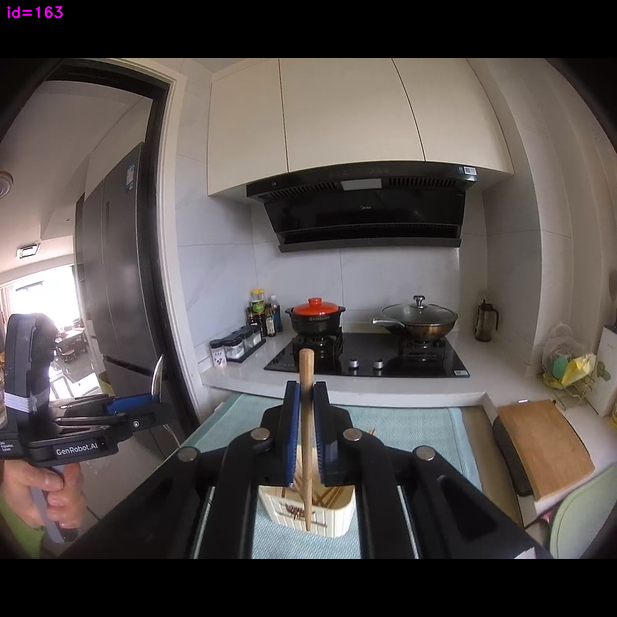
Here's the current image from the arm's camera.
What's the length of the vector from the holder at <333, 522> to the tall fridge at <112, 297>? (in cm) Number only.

130.5

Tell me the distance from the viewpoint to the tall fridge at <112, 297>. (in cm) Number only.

92.1

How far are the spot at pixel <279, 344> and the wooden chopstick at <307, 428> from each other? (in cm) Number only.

102.7

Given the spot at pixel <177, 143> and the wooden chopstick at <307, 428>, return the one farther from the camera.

spot at pixel <177, 143>

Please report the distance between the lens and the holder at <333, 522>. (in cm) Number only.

27.9

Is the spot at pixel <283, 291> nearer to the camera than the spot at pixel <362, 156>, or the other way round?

spot at pixel <362, 156>

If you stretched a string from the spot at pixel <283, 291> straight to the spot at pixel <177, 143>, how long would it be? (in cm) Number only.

94.8

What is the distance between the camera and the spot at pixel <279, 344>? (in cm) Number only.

114.2

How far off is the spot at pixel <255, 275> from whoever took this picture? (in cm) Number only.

131.4

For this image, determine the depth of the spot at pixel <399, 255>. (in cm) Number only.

107.0

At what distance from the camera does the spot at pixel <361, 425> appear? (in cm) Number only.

61.3

